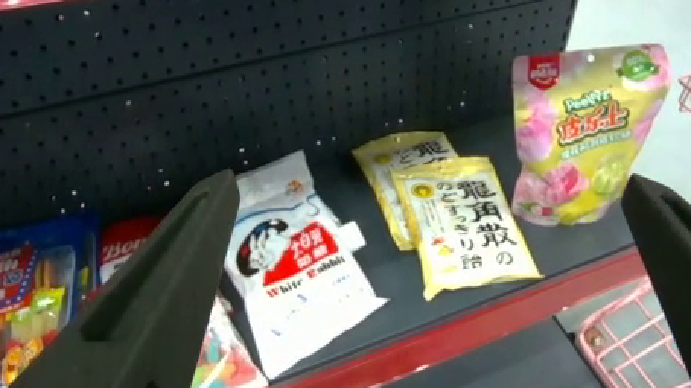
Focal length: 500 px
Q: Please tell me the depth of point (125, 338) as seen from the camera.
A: about 8.2 centimetres
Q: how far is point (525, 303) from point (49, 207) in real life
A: about 55.1 centimetres
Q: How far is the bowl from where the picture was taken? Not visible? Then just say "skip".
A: skip
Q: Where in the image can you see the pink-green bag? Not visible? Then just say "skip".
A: (589, 136)
